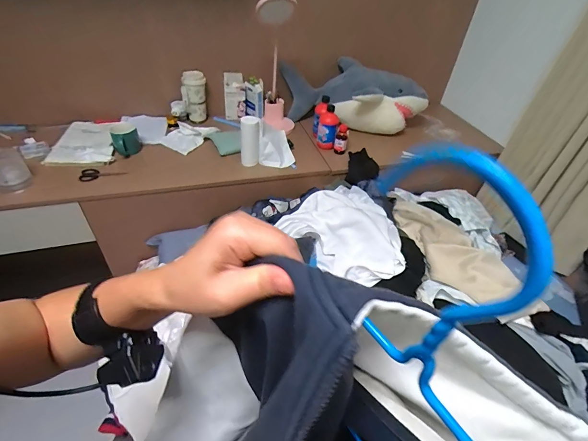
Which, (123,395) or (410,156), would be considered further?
(410,156)

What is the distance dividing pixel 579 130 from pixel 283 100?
3.289 ft

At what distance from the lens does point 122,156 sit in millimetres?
1089

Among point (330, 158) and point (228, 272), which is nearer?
point (228, 272)

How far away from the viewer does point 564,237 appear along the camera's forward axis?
1.142 m

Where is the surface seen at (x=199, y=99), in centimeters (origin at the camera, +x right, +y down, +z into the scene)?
(-35.3, -45.1, 123.2)

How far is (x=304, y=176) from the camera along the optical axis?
115.7cm

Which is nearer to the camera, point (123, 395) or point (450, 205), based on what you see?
point (123, 395)

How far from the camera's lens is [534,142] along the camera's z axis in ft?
3.814

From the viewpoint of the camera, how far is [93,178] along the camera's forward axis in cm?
102.8

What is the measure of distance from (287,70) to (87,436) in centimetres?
131.1

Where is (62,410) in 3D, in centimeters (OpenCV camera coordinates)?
(-53.4, 43.9, 76.3)

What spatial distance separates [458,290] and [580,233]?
2.055 ft

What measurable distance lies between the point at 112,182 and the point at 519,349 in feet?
3.938

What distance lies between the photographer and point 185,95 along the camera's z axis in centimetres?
125.7

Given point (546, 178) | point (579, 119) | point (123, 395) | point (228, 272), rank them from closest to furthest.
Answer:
point (228, 272) → point (123, 395) → point (579, 119) → point (546, 178)

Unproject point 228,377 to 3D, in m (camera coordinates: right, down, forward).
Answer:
(-0.067, 0.160, 0.336)

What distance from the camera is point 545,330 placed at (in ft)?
2.531

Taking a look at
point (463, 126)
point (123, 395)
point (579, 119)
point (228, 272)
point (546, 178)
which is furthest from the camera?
point (463, 126)

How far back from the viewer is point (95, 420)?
0.780m

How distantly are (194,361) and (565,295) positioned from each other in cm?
129.7

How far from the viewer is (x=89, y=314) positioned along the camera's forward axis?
0.299 metres

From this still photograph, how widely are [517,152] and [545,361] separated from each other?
79.7 cm
